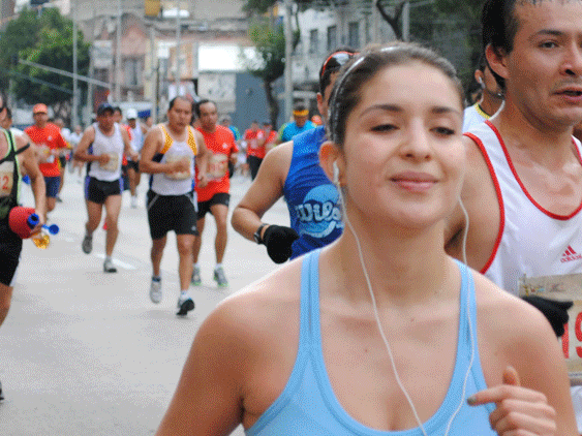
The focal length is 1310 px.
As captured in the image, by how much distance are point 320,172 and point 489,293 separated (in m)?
4.16

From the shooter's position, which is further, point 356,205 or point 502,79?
point 502,79

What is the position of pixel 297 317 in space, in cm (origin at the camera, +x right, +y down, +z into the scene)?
(1, 16, 212)

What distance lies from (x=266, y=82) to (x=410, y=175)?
65772mm

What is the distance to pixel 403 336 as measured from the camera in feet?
6.94

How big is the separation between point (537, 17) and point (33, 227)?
5.15m

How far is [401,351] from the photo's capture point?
2103 mm

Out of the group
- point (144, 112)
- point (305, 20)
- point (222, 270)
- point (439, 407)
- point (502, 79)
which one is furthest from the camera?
point (305, 20)

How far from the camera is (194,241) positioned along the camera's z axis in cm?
1259

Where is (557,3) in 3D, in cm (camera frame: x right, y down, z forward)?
(65, -52, 319)

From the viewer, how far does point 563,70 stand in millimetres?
3185

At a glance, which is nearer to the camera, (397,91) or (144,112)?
(397,91)

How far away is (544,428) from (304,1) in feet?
190

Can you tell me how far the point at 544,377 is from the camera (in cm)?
215

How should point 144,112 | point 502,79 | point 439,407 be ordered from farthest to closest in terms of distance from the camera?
point 144,112 → point 502,79 → point 439,407

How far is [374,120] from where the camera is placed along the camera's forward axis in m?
2.10

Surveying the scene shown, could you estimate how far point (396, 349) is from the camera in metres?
2.10

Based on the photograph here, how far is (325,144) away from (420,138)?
0.24 m

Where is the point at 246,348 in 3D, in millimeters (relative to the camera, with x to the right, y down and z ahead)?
(-71, 209, 2105)

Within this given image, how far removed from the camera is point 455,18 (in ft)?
160

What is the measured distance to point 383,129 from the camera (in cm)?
210

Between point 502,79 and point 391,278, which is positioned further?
point 502,79

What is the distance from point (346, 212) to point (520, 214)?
40.3 inches
